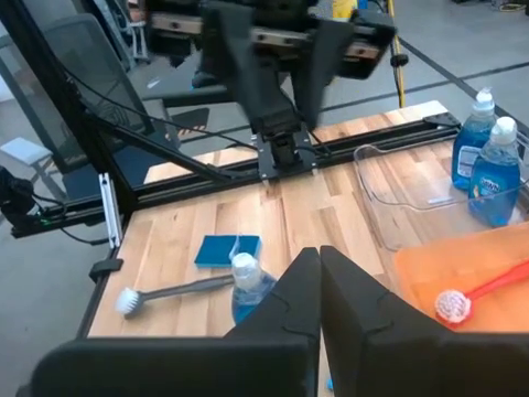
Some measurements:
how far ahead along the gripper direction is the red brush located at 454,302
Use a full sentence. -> Moving straight along its axis, the tool tip reaches the level of the red brush located at 454,302 after 10.5 in.
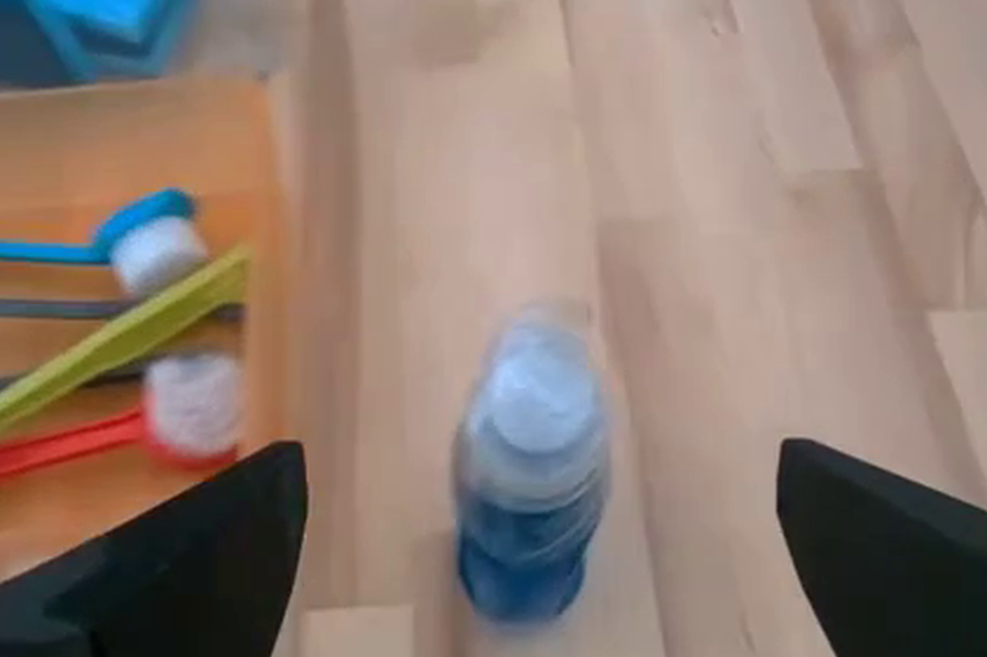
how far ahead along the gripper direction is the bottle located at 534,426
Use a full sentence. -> Moving straight along its axis, the tool tip reaches the level of the bottle located at 534,426 after 1.4 in.
